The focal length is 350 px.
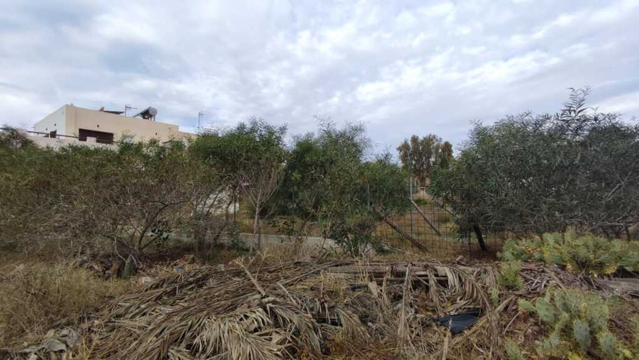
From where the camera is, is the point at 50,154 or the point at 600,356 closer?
the point at 600,356

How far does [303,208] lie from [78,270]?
412cm

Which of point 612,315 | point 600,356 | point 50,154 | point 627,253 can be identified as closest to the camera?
point 600,356

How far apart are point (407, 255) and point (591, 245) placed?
242cm

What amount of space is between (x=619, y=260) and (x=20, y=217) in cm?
878

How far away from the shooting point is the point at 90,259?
5742 millimetres

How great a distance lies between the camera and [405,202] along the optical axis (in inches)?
289

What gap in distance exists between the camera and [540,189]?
216 inches

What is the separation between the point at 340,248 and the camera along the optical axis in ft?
21.6

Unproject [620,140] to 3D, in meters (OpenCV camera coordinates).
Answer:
(4.56, -0.60, 5.28)

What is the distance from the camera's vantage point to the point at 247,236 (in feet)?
26.8

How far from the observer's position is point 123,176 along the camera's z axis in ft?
18.7

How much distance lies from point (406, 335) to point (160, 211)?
4.50 metres

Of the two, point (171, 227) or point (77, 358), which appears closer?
point (77, 358)

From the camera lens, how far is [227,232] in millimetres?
7398

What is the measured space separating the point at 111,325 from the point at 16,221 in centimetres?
402

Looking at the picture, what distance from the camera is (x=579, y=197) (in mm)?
5305

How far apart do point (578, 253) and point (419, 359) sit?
2683 mm

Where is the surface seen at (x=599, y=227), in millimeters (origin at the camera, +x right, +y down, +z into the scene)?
(4305, 735, 5355)

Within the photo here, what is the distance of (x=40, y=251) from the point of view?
6504 mm

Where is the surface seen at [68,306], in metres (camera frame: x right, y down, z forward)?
(-2.61, 1.32, 3.62)

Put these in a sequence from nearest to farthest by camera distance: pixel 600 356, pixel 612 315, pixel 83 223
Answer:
pixel 600 356 → pixel 612 315 → pixel 83 223

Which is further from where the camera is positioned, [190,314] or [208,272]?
[208,272]
